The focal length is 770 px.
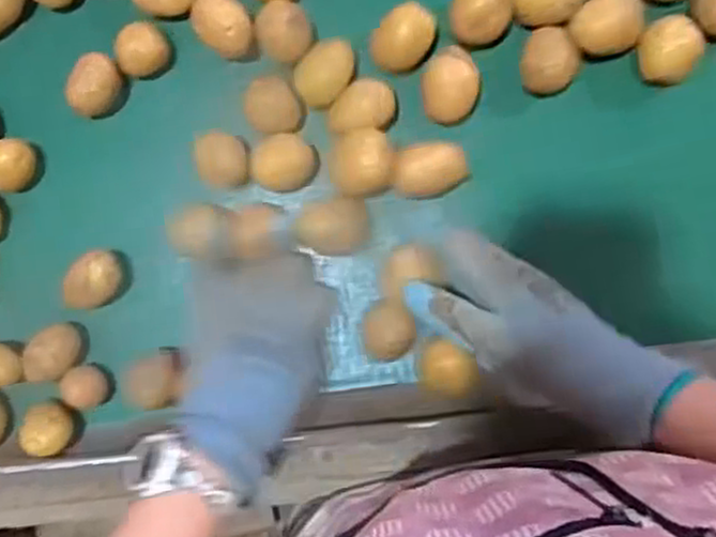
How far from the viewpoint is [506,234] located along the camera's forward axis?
64.1cm

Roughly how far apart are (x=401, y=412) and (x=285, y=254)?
14.1 cm

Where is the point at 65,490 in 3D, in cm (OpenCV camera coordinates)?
(-25.8, 19.2, 65.4)

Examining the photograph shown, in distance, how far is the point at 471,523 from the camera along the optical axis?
38.8 cm

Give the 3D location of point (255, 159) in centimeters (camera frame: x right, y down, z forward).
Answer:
(-8.2, -8.4, 57.7)

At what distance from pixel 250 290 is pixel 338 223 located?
8.7 cm

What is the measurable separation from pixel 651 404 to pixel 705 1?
11.45 inches

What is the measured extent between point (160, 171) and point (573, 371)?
41.8cm

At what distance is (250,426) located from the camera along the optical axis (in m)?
0.514

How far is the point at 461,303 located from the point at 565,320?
59 millimetres

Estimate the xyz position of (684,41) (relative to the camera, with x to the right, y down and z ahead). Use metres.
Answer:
(0.216, -0.159, 0.566)

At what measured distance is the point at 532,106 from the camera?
62.4 centimetres

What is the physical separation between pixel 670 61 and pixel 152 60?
37.8 centimetres

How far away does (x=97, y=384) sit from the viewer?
618 mm

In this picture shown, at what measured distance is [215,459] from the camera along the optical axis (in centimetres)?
50.2

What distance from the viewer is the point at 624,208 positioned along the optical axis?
62.9 centimetres

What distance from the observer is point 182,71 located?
0.697 meters

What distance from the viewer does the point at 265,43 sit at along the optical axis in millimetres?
572
